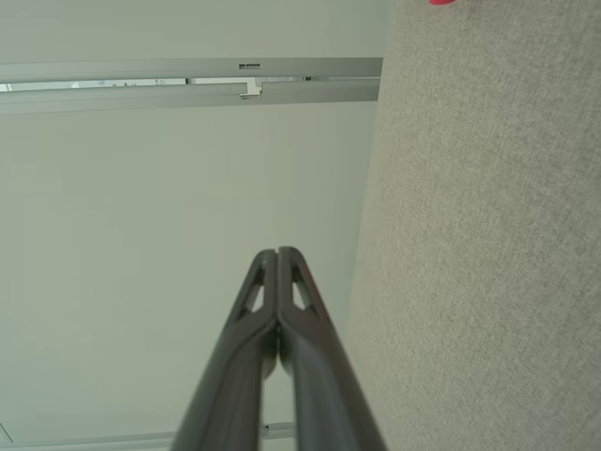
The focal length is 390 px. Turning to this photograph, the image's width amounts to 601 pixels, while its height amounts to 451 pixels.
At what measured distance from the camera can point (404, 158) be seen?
0.32m

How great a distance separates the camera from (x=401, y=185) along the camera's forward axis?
12.76 inches

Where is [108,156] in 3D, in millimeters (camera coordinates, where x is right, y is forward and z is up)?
(-349, 688, 126)

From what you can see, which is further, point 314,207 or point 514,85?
point 314,207

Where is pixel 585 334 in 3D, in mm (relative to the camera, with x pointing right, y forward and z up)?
(109, 158, -42)

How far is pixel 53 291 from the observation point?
81.4 centimetres

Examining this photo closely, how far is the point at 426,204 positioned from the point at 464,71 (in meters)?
0.09

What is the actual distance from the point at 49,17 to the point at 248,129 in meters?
0.36

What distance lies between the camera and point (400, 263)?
326mm

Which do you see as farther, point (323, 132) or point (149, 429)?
point (149, 429)

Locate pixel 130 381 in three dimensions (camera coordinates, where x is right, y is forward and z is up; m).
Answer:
(-0.443, 0.989, -0.410)

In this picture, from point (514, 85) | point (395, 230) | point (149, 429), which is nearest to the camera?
point (514, 85)

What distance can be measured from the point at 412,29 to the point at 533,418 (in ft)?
0.87

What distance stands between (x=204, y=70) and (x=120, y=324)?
606mm

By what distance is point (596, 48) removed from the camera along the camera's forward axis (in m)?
0.15

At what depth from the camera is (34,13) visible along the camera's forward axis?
572mm

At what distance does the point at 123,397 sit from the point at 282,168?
30.28 inches

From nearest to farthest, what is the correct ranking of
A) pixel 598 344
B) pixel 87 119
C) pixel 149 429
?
1. pixel 598 344
2. pixel 87 119
3. pixel 149 429

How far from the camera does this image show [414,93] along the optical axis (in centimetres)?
29.8

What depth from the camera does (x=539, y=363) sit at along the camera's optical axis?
0.594ft

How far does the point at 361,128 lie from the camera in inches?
29.55

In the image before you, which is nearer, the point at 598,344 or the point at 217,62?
the point at 598,344

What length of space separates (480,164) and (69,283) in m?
0.86
